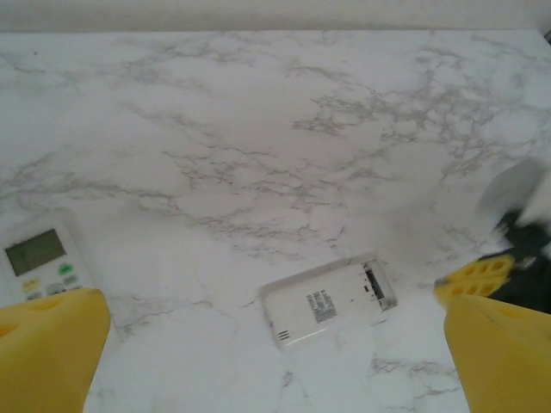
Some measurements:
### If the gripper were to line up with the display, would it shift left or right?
left

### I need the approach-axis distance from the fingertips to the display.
5.7 in

